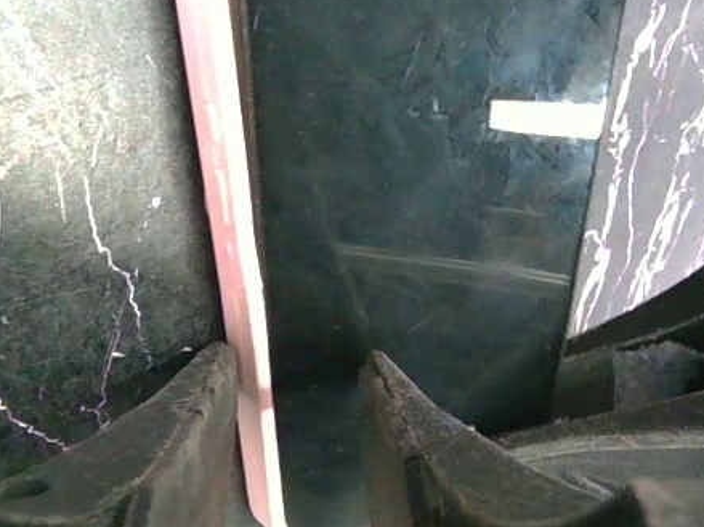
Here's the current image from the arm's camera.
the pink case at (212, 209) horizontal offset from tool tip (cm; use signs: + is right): -1.5
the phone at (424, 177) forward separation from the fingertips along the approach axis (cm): 2.0
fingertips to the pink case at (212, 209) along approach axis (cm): 1.2
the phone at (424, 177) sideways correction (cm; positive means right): 2.6
